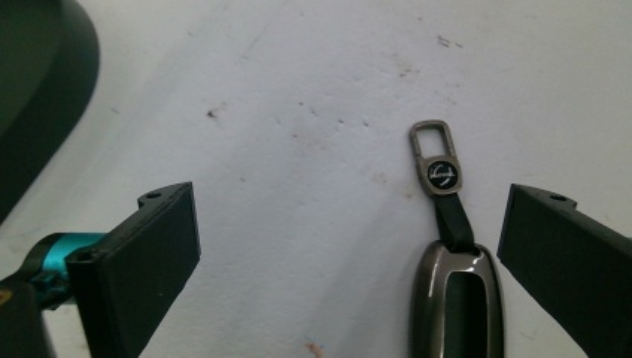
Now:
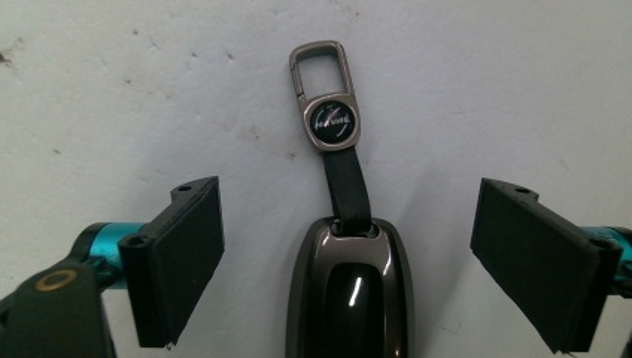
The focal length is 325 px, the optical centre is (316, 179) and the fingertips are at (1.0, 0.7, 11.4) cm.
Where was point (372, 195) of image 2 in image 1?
[473, 227]
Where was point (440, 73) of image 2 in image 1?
[513, 147]
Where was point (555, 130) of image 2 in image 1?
[599, 193]
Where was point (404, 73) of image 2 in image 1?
[489, 145]
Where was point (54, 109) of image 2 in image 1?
[243, 151]
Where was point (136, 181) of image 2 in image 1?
[297, 205]
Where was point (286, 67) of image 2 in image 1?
[405, 135]
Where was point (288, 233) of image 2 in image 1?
[406, 251]
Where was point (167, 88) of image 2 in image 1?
[322, 143]
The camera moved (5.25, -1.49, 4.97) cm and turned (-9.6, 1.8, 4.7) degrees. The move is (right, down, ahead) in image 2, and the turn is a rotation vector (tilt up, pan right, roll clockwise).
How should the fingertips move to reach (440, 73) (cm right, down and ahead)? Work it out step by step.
Match in image 1: (513, 147)
Lens distortion: small
With the camera's turn undone = (513, 147) rotated by (9.6, -1.8, -4.7) degrees = (500, 76)
Parallax in x = 500 - 440 = 60 px
Pixels from centre = 500 - 316 = 184 px
Depth = (focal length * move right - pixels from centre * move ahead) / parallax = (325 * 5.25 - 184 * 4.97) / 60 = (1706.25 - 914.48) / 60 = 791.77 / 60 = 13.2 cm
Right of the camera = (x - centre x) * depth / focal length = (440 - 316) * 13.2 / 325 = 5.0 cm
Down from the camera = (y - centre y) * depth / focal length = (73 - 179) * 13.2 / 325 = -4.3 cm
From the fingertips = (right, down, depth) - fingertips = (5.0, -4.3, 13.2) - (1.0, 0.7, 11.4) = (4.0, -5.0, 1.8) cm
If I closed now, would that point be between the fingertips? no
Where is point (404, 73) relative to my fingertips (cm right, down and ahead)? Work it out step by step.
Match in image 1: (489, 145)
Lens distortion: small
With the camera's turn undone = (489, 145) rotated by (9.6, -1.8, -4.7) degrees = (476, 75)
Parallax in x = 476 - 404 = 72 px
Pixels from centre = 476 - 316 = 160 px
Depth = (focal length * move right - pixels from centre * move ahead) / parallax = (325 * 5.25 - 160 * 4.97) / 72 = (1706.25 - 795.2) / 72 = 911.05 / 72 = 12.7 cm
Right of the camera = (x - centre x) * depth / focal length = (404 - 316) * 12.7 / 325 = 3.4 cm
Down from the camera = (y - centre y) * depth / focal length = (73 - 179) * 12.7 / 325 = -4.1 cm
From the fingertips = (right, down, depth) - fingertips = (3.4, -4.1, 12.7) - (1.0, 0.7, 11.4) = (2.4, -4.8, 1.3) cm
If I closed now, would that point be between the fingertips? no
